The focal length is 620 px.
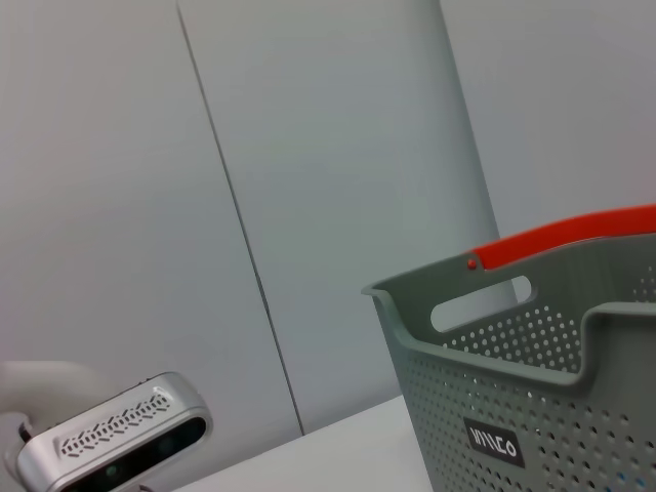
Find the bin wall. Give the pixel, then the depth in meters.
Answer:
(532, 409), 0.331 meters

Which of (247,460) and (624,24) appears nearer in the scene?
(624,24)

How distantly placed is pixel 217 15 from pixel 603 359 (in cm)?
68.6

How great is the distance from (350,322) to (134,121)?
1.262 feet

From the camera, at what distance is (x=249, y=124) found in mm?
818

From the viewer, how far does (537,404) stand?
32.4 cm

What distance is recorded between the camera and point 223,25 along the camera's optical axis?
80.4 centimetres

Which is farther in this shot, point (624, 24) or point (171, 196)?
point (171, 196)

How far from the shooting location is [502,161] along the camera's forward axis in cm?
84.6

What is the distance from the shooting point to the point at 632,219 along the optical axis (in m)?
0.564

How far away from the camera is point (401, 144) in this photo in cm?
88.6

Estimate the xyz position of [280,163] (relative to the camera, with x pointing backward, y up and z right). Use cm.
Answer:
(-83.2, 11.3, -7.4)

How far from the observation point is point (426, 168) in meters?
0.899

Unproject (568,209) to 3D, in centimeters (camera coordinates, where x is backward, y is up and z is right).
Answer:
(-75.4, 4.6, 28.1)

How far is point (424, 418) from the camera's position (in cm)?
48.1

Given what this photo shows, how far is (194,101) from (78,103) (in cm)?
13.6

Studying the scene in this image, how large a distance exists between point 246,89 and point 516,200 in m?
0.389
